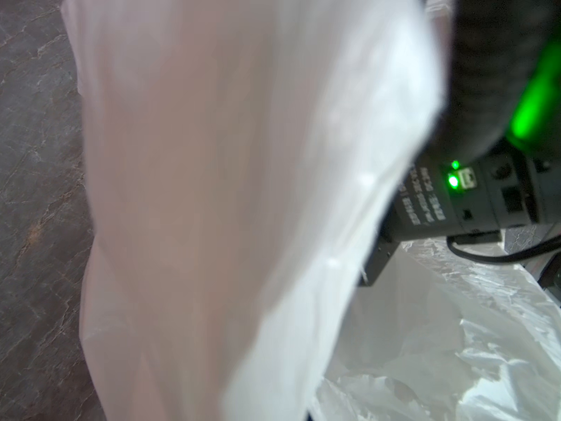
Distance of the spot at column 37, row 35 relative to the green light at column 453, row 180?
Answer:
0.444 metres.
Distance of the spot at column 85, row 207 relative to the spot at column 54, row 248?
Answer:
0.044 metres.
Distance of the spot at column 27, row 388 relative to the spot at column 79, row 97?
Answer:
0.273 metres.
